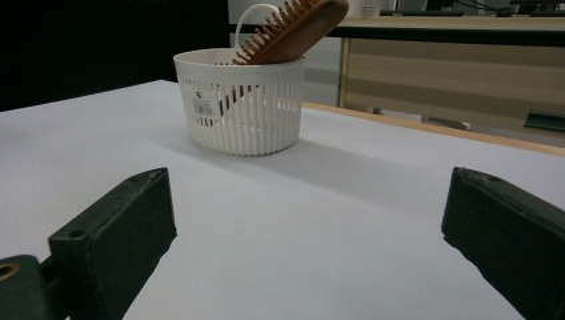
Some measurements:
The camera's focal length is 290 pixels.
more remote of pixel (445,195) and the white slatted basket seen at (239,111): the white slatted basket seen at (239,111)
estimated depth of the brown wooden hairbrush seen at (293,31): 25.5 cm
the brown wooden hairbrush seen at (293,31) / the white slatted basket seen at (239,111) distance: 9.5 cm
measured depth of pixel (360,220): 22.8 cm
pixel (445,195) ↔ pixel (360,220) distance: 9.1 cm
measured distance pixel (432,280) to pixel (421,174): 13.9 cm
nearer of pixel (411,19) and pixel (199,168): pixel (199,168)
